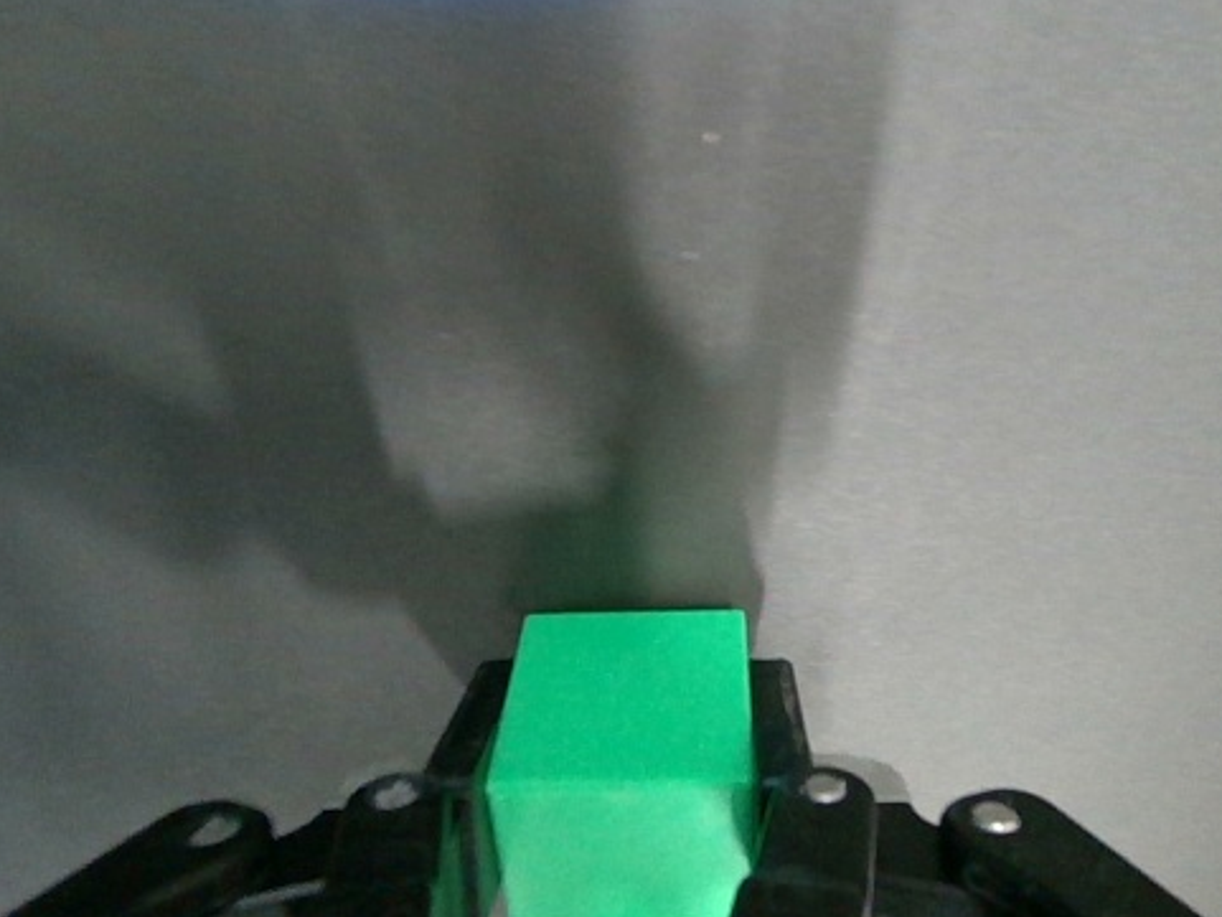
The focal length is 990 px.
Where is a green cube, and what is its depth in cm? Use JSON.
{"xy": [621, 776], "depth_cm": 12.6}
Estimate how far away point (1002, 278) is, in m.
0.140
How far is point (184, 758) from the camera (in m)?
0.167
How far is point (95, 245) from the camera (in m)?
0.122
